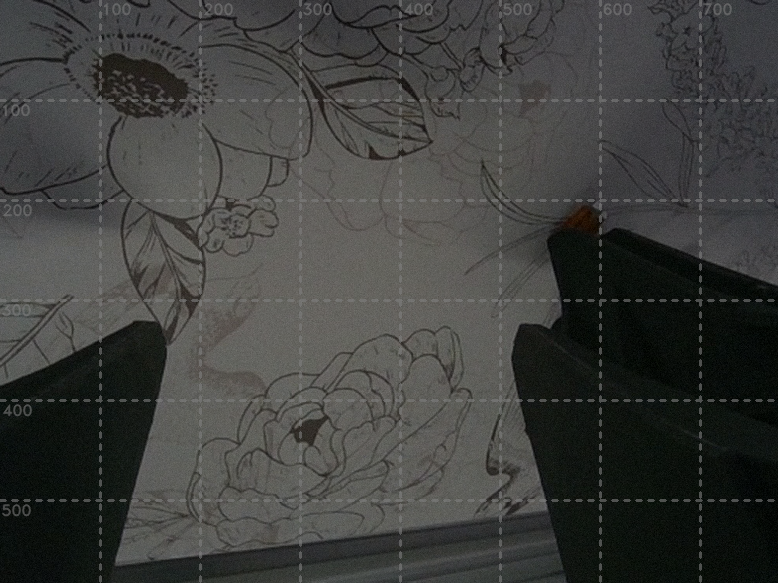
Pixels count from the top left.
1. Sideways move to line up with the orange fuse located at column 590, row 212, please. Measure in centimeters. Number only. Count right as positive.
+11.1
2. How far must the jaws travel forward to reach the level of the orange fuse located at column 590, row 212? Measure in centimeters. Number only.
9.8
